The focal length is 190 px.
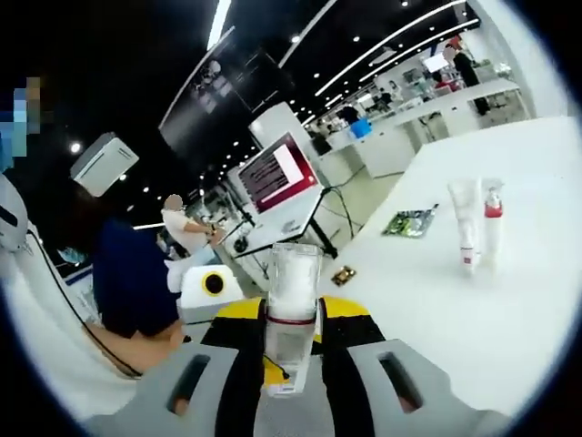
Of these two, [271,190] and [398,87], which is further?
[398,87]

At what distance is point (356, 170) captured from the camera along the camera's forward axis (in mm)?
3929

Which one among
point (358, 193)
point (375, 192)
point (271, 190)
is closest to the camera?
point (271, 190)

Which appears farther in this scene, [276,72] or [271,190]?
[271,190]

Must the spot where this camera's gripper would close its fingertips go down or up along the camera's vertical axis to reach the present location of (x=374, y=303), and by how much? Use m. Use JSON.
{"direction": "down", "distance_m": 0.135}

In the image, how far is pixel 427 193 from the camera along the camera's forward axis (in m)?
0.541

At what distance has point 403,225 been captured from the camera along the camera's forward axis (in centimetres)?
50.7

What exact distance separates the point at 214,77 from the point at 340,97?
558.9 cm

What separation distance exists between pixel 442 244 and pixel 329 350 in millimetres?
438

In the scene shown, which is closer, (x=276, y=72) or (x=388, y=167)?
(x=276, y=72)

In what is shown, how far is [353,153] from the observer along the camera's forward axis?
12.620ft

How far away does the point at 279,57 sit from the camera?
8.281 feet

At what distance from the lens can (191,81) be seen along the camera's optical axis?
1.776 ft

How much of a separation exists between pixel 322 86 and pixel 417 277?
5.864 meters

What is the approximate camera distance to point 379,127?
2819mm

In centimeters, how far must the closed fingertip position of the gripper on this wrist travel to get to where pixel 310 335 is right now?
3.4

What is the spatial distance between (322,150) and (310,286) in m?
3.953

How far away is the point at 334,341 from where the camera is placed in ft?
0.217

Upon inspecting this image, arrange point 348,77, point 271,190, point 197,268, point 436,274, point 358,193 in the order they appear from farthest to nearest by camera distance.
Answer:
point 348,77
point 358,193
point 271,190
point 436,274
point 197,268

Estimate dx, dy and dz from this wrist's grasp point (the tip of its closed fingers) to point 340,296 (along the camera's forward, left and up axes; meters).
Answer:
(0.311, -0.108, -0.148)

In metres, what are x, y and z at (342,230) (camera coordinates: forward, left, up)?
(2.320, -0.616, -0.197)

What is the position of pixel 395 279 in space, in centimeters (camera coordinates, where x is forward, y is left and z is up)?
(37.3, -23.2, -14.5)

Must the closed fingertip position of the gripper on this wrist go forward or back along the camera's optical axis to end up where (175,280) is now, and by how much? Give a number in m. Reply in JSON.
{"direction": "forward", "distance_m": 0.060}

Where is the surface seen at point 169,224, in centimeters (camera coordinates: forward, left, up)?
(180.8, 135.0, -10.6)

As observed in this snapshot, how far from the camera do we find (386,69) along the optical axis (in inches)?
152.99

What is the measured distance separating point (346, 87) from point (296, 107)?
1800 mm

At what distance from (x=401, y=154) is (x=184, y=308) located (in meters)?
3.014
